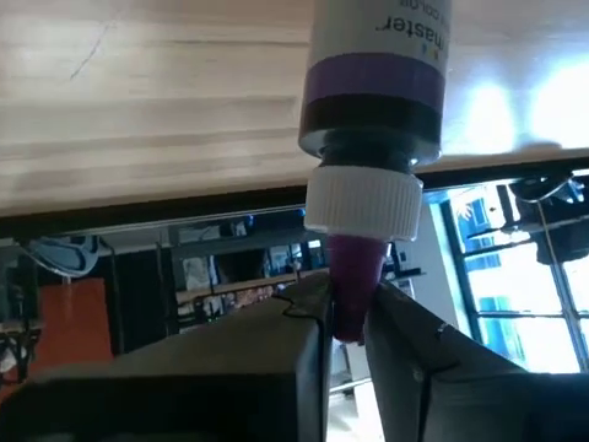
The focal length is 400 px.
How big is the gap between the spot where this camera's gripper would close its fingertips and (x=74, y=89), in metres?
0.16

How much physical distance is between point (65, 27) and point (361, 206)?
0.428 feet

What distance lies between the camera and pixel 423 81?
0.279ft

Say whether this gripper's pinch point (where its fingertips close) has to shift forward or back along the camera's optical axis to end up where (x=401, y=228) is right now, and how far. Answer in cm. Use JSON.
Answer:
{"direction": "back", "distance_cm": 2.0}

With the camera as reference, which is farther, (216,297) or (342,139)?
(216,297)

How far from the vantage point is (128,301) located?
4.03m

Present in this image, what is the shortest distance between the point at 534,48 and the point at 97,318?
14.417 feet

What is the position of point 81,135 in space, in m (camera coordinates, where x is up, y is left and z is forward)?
(0.048, 0.119, 0.227)

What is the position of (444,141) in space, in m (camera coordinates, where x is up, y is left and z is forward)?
(0.074, -0.140, 0.365)

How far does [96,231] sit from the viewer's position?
36.1 centimetres

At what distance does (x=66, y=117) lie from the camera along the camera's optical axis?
20.5 cm

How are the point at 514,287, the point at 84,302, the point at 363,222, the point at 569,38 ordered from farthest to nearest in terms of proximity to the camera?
the point at 84,302, the point at 514,287, the point at 569,38, the point at 363,222

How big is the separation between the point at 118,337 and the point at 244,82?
14.071 feet

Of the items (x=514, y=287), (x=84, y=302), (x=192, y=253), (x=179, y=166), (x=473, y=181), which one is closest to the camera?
(x=179, y=166)

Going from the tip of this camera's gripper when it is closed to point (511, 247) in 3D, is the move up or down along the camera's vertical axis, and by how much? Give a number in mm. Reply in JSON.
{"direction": "down", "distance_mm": 218}

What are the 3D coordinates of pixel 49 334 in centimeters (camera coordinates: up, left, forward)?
(-103.6, 223.0, 372.2)

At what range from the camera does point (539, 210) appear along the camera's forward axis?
232.7 centimetres

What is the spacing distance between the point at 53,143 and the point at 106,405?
23.4 cm

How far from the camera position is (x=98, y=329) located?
394.4 centimetres

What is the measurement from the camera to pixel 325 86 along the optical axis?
89mm

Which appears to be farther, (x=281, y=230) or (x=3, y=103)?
(x=281, y=230)

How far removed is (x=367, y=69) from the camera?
84 mm

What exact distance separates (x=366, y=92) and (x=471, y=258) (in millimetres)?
4081

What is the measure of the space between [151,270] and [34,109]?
413.1 centimetres

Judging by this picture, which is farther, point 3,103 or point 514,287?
point 514,287

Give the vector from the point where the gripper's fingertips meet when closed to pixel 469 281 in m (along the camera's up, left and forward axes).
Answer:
(-0.582, -1.714, 3.748)

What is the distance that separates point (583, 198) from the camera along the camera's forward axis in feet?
7.04
